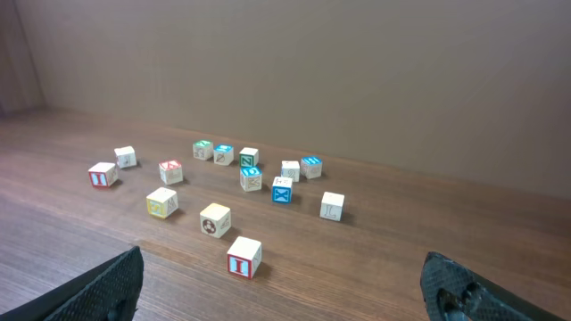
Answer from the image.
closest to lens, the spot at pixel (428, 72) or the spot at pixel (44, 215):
spot at pixel (44, 215)
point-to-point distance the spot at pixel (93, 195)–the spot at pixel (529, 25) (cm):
73.4
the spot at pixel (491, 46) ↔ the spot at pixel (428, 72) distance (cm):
9.7
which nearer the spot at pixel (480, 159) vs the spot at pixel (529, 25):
spot at pixel (529, 25)
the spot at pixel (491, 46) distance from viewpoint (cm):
47.1
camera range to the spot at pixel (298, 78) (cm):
60.2
